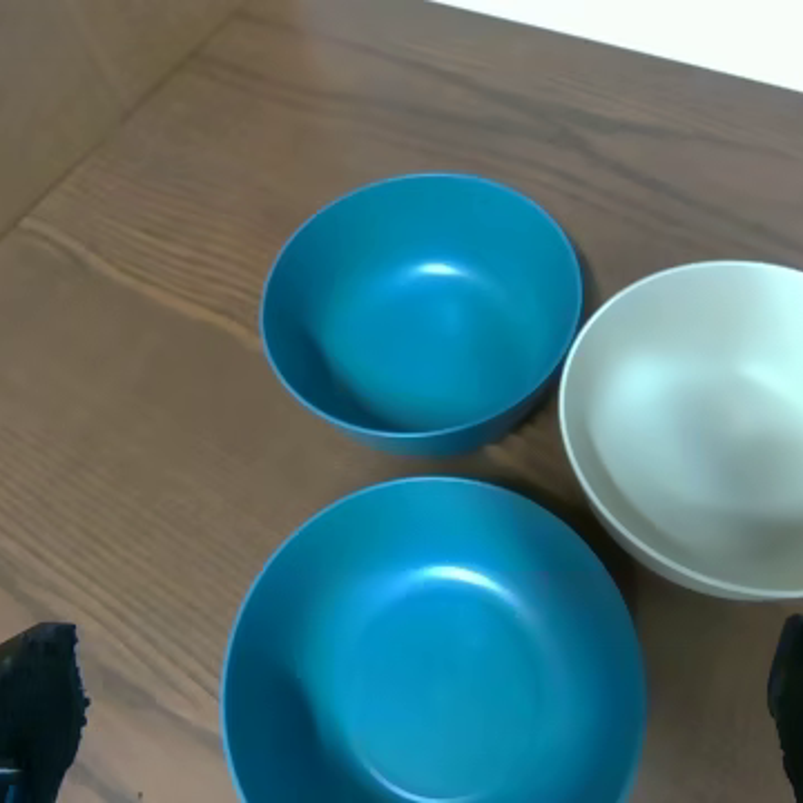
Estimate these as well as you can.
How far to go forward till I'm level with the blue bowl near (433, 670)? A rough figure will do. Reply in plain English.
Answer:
Still 7 inches.
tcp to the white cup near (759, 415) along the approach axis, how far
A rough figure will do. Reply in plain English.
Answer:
11 inches forward.
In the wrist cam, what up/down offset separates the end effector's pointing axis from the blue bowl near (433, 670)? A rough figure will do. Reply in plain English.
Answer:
The blue bowl near (433, 670) is 8 inches down.
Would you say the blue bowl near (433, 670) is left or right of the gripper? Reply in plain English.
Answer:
Going by the photo, right.
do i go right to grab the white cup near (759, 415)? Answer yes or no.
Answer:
Yes
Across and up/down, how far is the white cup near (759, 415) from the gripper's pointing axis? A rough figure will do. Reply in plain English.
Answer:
It's 7 inches right and 4 inches down.
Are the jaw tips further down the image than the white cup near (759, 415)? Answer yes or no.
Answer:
Yes.
